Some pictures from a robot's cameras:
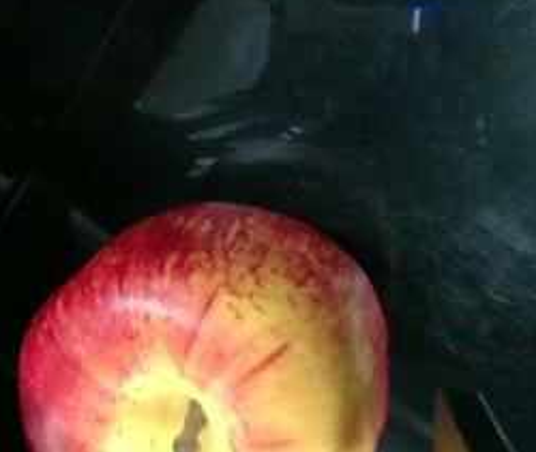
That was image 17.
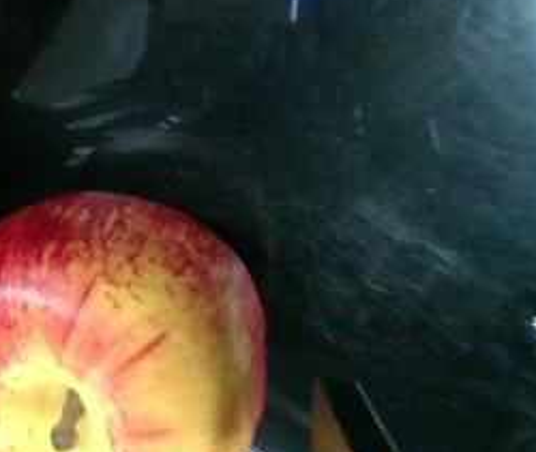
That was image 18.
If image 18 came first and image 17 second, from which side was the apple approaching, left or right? left
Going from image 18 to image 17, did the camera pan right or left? left
